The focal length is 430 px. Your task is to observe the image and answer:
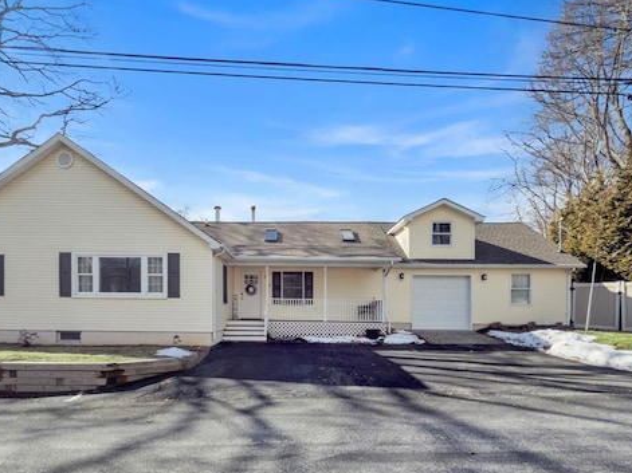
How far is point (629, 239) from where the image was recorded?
20.1 m

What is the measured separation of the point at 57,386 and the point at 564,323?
17.0 meters

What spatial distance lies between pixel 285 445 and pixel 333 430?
2.69 feet

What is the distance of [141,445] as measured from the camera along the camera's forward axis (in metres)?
4.76

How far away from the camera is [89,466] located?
13.4 feet

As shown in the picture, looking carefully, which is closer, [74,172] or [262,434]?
[262,434]

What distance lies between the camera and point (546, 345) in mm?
12933

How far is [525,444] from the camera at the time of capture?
494 centimetres

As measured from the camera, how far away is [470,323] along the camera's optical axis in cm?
1661

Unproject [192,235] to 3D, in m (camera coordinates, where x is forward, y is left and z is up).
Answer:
(12.18, 3.55, 0.02)

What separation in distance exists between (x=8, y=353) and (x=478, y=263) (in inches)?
599

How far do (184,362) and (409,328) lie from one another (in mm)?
9495

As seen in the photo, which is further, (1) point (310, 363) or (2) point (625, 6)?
(2) point (625, 6)

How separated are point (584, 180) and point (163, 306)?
2636 cm

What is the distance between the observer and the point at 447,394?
7.31m

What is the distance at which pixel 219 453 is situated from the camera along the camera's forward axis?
455 cm

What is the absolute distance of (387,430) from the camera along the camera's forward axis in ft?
17.8

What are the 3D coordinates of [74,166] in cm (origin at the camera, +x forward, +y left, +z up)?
(1201, 687, 197)

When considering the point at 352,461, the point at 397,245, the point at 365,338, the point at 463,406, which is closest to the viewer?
the point at 352,461

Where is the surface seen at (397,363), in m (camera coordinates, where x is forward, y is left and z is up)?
(10.13, -1.91, -3.01)

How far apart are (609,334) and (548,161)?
60.5 ft

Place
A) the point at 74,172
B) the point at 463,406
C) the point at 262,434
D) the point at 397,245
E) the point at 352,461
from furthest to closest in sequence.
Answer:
the point at 397,245, the point at 74,172, the point at 463,406, the point at 262,434, the point at 352,461
